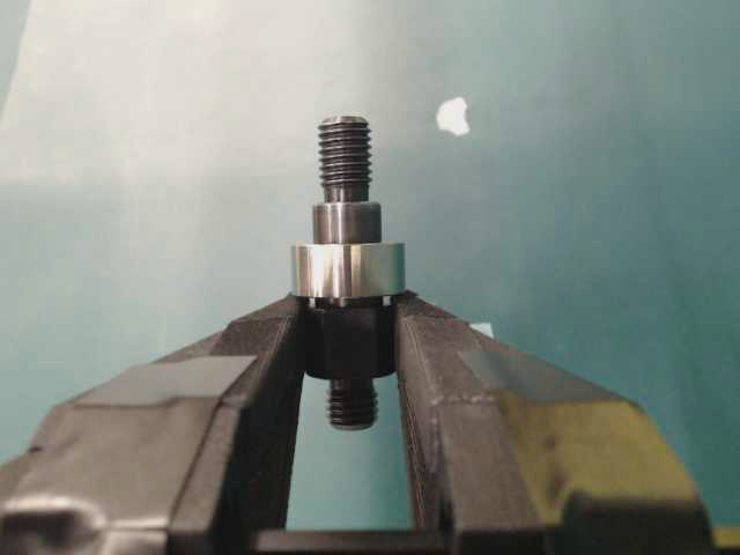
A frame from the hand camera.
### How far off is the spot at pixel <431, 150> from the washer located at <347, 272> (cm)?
14.0 centimeters

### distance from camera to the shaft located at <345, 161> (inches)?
6.1 inches

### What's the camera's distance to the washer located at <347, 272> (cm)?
14.8 centimeters

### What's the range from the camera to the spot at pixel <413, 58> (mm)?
297 millimeters

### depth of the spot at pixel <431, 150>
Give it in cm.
27.7 centimeters

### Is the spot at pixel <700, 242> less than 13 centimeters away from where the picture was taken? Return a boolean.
false

